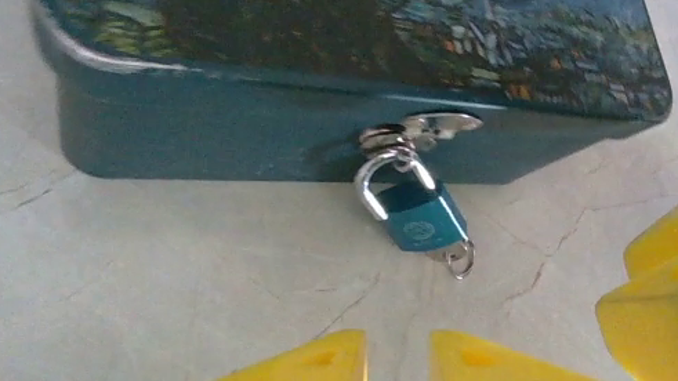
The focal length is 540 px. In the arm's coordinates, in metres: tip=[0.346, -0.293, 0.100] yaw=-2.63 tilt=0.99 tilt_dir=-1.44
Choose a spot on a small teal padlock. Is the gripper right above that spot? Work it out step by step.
Small teal padlock: pixel (419, 210)
Going straight down, the gripper lands at: (261, 377)
Offset right in the picture ≈ 0.038 m
Offset up in the picture ≈ 0.049 m
Picture right, in the arm's axes = (cos(yaw), sin(yaw)) = (cos(-2.63), sin(-2.63)) = (-0.872, -0.490)
Picture up, in the arm's axes = (-sin(yaw), cos(yaw)) = (0.490, -0.872)
Move = offset right × picture right + offset up × picture up = 0.038 × (-0.872, -0.490) + 0.049 × (0.490, -0.872) = (-0.009, -0.061) m
Target = tip + move = (0.346, -0.293) + (-0.009, -0.061) = (0.337, -0.354) m
Distance to move = √((-0.009)² + (-0.061)²) = 0.062 m
Lined up (within 0.02 m)? 0.062 ≥ 0.02, so no
